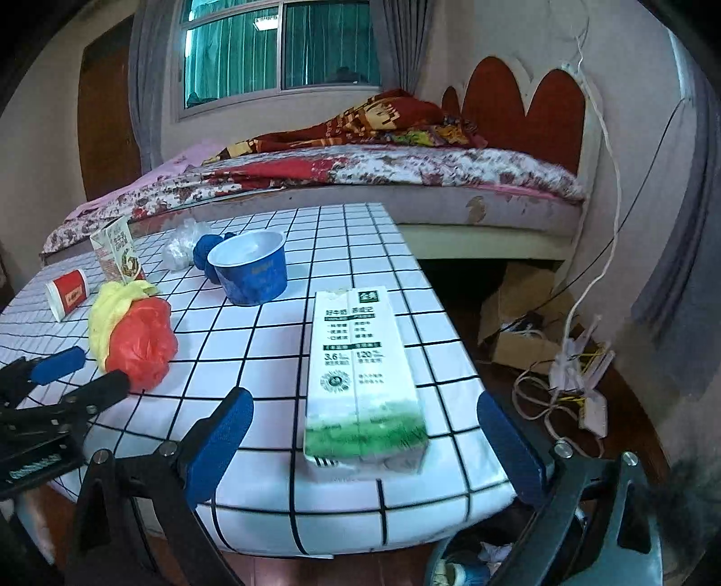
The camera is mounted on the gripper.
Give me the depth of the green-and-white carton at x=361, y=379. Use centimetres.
Around 13.4 centimetres.
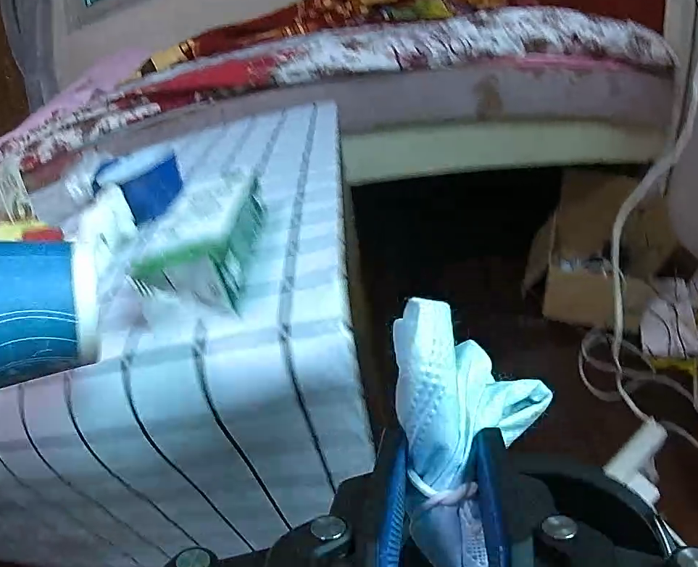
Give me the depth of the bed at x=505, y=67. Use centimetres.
Around 67.3 centimetres.
